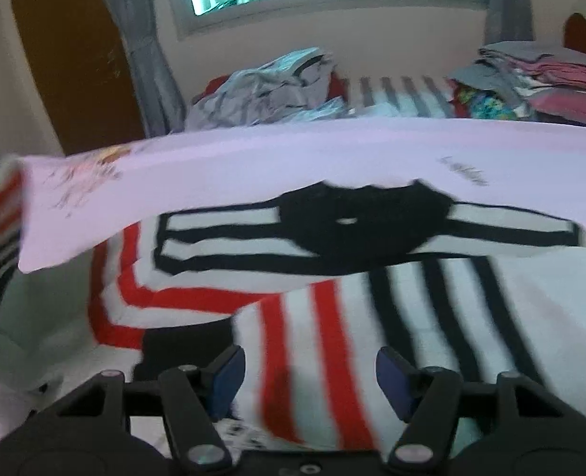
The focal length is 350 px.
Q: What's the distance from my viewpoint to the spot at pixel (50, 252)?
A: 36.6 centimetres
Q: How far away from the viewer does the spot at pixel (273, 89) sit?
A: 124.2 centimetres
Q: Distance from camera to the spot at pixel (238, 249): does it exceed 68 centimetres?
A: No
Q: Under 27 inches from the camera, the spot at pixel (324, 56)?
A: No
